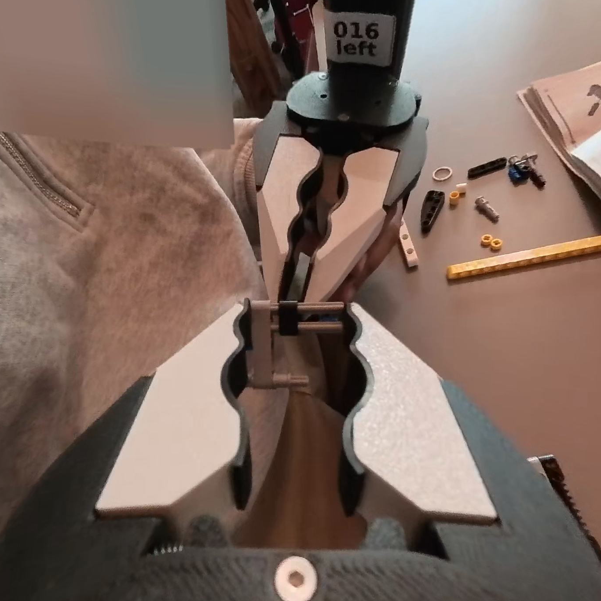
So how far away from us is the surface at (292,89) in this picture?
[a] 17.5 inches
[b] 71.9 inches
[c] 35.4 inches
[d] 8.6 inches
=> d
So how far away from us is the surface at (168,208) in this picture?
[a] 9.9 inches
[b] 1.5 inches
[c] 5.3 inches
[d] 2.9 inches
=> a
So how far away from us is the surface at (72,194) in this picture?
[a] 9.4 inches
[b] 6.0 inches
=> a
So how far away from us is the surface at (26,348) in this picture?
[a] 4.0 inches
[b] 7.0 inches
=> b
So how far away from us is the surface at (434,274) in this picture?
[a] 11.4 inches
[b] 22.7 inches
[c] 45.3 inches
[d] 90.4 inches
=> a
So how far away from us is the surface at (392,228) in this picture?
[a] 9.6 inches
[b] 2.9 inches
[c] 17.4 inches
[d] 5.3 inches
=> a
